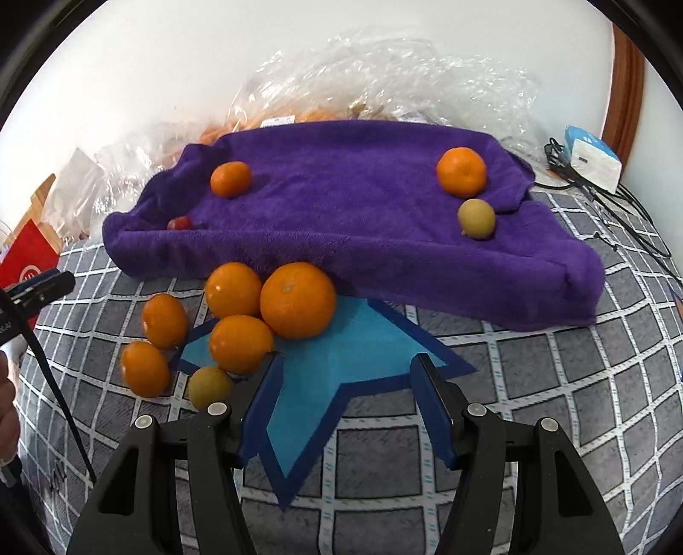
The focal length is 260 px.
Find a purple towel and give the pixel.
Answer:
(363,222)

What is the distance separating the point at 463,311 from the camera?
0.441ft

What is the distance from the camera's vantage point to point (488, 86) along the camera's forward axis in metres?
0.241

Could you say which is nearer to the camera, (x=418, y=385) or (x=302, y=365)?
(x=418, y=385)

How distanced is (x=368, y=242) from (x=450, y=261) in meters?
0.040

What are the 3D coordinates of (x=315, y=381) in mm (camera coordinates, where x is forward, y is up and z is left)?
(123, -44, 15)

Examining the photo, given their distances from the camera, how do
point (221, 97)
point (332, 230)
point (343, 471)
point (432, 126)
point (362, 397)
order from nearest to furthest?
point (343, 471)
point (362, 397)
point (332, 230)
point (432, 126)
point (221, 97)

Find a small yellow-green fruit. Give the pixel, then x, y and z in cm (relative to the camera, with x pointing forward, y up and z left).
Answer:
(210, 387), at (10.5, -4.5, 6.3)

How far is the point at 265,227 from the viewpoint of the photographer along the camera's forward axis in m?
0.190

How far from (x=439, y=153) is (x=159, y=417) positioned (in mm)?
322

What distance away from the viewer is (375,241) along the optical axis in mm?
124

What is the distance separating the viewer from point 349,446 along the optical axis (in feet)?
0.333

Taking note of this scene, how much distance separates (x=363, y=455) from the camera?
0.098m

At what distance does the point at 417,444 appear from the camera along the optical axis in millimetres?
99

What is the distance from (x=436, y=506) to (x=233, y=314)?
13.3 centimetres

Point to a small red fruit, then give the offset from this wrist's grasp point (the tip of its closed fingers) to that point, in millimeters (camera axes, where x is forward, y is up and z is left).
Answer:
(179, 222), offset (52, 92, 139)

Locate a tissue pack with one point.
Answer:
[591, 158]

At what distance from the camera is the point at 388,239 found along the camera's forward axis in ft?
0.405

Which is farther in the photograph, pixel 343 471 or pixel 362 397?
pixel 362 397

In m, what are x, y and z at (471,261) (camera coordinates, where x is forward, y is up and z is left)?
(0.115, 0.014, -0.059)

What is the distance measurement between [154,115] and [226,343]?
1.820ft

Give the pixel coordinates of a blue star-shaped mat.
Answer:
[342, 367]
